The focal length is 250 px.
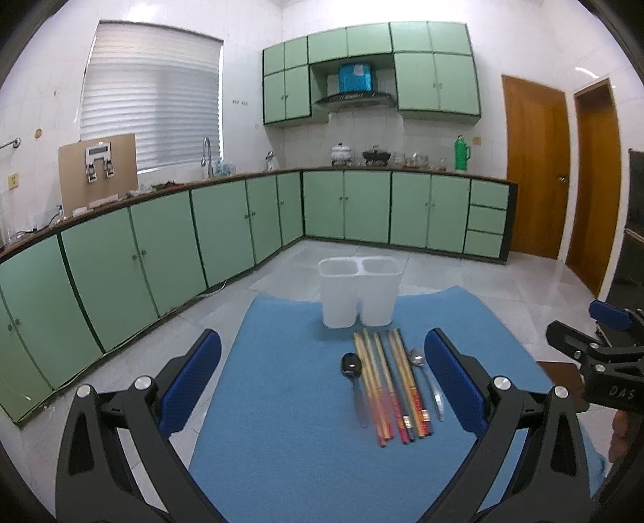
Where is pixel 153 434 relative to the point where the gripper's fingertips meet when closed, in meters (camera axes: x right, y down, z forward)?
(-0.046, 0.011, -0.088)

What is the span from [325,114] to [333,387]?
9.700ft

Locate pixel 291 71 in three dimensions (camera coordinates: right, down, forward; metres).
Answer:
(-0.370, -2.184, 2.156)

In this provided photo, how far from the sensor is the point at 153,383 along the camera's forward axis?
6.2 cm

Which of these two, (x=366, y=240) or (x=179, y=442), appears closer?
(x=179, y=442)

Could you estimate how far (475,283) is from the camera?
5.420 feet

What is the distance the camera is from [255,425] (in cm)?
27.9

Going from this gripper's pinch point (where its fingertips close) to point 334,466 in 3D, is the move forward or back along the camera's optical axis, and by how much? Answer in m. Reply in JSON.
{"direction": "forward", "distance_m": 0.091}

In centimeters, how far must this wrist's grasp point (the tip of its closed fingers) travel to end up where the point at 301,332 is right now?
36.3

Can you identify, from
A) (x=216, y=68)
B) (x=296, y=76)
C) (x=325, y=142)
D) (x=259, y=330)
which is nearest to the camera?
(x=259, y=330)

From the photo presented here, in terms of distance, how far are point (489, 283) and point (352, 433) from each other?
186.1 centimetres

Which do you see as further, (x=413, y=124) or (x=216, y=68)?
(x=413, y=124)

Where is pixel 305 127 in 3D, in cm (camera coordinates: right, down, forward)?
(-23.2, -174.7, 282.1)

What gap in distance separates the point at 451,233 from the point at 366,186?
0.927 metres

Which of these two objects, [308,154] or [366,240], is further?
[308,154]

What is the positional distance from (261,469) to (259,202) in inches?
76.62

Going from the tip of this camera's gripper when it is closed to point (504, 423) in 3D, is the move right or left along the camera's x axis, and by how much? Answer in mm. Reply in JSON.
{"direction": "right", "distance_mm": 52}

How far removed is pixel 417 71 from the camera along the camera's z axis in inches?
65.47

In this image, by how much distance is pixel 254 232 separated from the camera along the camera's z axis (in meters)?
1.947

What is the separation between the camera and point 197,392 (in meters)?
0.081

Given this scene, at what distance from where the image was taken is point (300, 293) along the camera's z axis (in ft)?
5.416

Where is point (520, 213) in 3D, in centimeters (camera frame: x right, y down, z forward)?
(221.5, -56.4, 209.7)

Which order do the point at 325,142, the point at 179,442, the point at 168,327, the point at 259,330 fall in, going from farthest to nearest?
the point at 325,142, the point at 168,327, the point at 179,442, the point at 259,330

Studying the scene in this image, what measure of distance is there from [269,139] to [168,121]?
141.1 cm

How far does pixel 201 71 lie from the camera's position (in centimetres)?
158.7

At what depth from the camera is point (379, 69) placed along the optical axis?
2.132 meters

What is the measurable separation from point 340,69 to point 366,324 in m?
2.761
